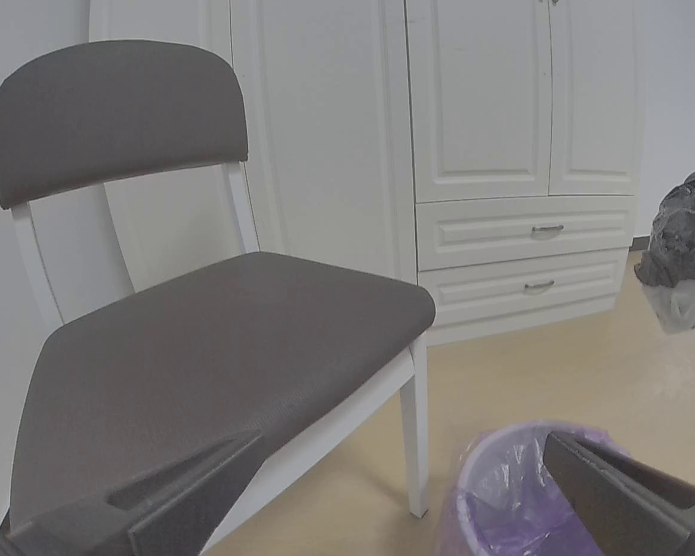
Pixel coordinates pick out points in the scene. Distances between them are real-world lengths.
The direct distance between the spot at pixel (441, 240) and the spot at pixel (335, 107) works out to four hundred twenty-two millimetres.
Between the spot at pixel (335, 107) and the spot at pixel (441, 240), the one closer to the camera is the spot at pixel (335, 107).
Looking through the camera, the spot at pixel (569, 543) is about two hundred sixty-three millimetres away.
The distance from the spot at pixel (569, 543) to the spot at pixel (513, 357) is five hundred ninety-four millimetres.
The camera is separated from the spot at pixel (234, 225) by five hundred forty-seven millimetres.
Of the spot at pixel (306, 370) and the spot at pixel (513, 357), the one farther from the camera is the spot at pixel (513, 357).
